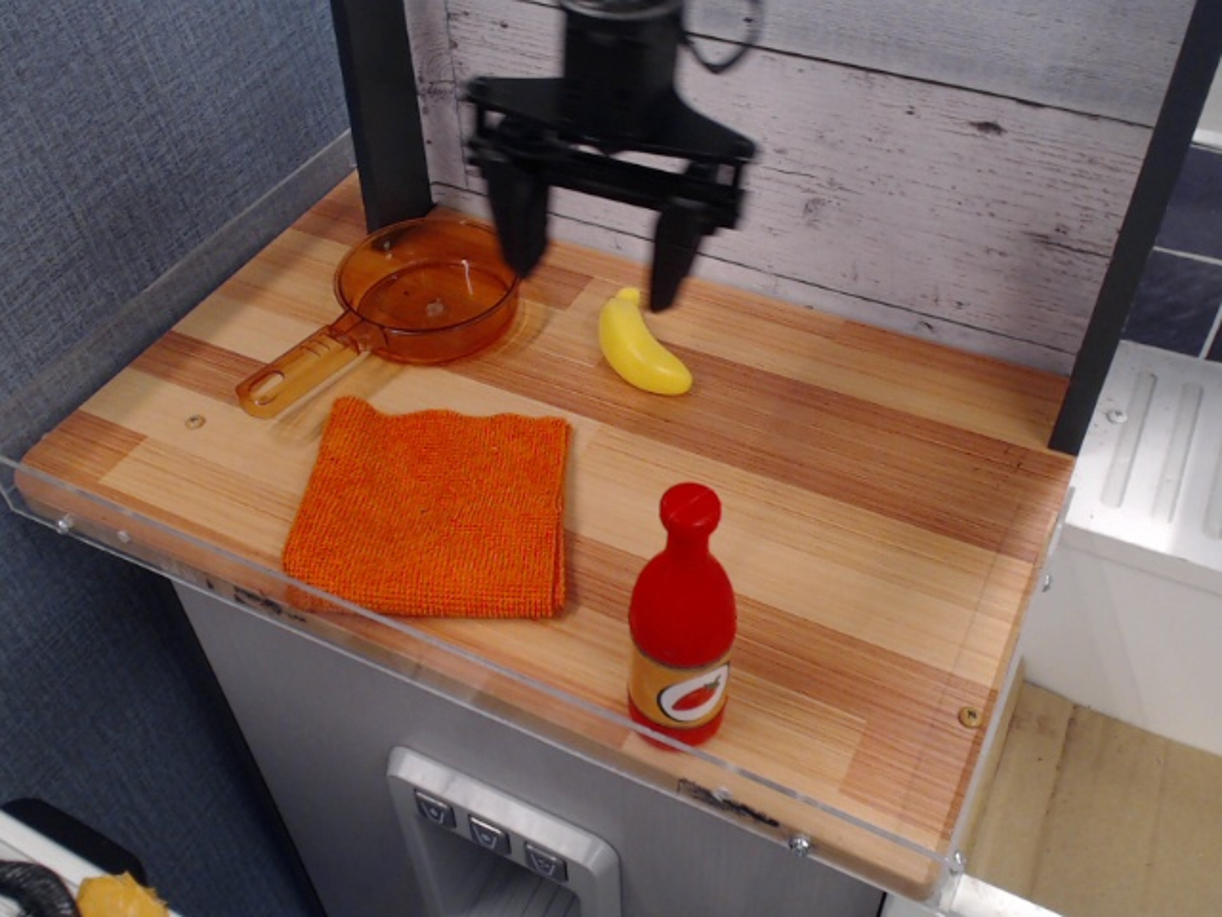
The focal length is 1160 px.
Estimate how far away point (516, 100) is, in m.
0.39
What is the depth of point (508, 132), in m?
0.40
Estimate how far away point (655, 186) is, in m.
0.40
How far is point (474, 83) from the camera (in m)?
0.40
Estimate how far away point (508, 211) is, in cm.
41.2
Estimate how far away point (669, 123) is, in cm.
39.0
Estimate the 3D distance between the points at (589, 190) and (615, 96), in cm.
4.3
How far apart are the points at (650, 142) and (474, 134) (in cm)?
6.9
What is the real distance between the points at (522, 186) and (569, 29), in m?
0.06
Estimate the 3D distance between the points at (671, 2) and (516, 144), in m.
0.08
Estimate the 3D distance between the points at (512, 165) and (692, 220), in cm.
6.5
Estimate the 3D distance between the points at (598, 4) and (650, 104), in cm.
4.2
